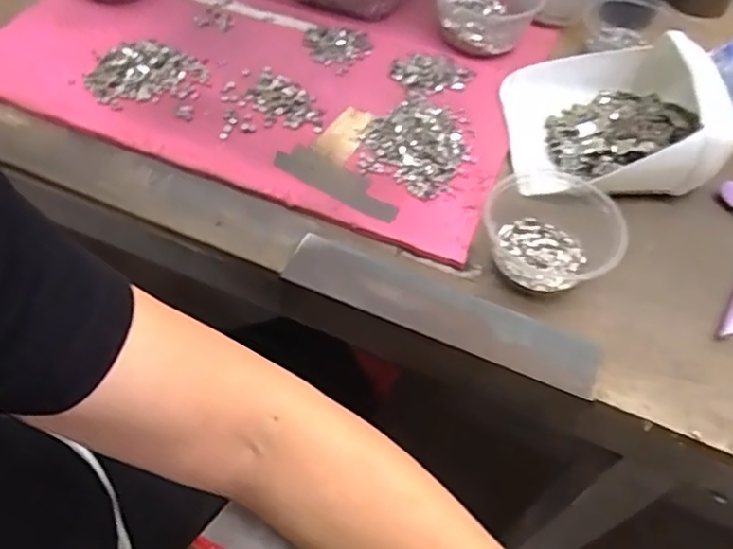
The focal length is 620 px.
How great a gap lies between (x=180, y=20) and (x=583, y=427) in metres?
0.557

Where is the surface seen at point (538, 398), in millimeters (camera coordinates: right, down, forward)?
(130, 94, 472)

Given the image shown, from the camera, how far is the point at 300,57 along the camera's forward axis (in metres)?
0.630

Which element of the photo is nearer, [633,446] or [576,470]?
[633,446]

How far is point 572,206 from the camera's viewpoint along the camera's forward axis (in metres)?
0.531

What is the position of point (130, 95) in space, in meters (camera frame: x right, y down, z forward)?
(-0.222, -0.168, 0.586)

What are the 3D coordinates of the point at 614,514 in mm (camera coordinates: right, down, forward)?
(228, 221, 576)

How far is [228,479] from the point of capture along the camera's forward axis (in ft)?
1.105

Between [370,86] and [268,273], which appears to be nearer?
[268,273]

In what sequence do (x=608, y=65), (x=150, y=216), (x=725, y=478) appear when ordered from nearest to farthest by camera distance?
(x=725, y=478) < (x=150, y=216) < (x=608, y=65)

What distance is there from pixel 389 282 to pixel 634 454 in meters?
0.231

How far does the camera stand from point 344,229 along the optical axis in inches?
20.50

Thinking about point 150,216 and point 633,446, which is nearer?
point 633,446

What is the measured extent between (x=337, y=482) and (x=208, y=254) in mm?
266

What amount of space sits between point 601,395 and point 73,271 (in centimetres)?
35.9

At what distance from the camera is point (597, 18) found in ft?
2.226

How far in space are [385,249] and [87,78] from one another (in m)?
0.333

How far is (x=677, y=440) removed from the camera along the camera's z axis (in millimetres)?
444

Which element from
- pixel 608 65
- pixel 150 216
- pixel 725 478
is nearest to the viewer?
pixel 725 478

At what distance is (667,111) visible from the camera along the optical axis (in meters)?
0.576

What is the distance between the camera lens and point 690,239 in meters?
0.544

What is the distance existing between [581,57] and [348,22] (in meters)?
0.240

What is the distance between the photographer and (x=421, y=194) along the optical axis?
0.534m
